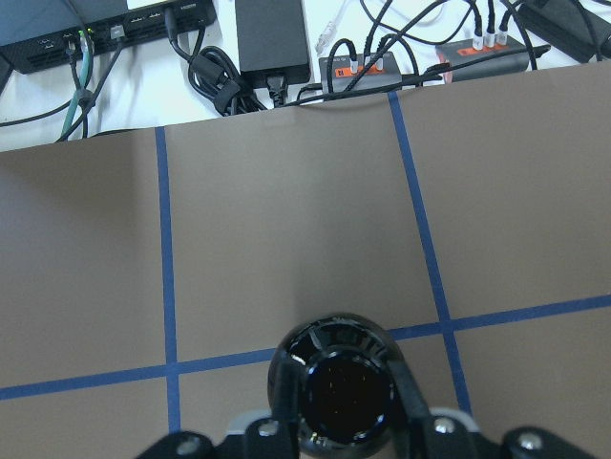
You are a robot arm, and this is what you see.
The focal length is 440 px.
pixel (284, 80) distance to camera (m)	0.527
estimated depth of pixel (412, 369) (m)	0.373
depth to pixel (506, 130) (m)	0.437
pixel (549, 89) range from camera (m)	0.449
more distant: pixel (379, 375) or pixel (235, 57)	pixel (235, 57)
distance between pixel (549, 89) and pixel (235, 57) (m)	0.363
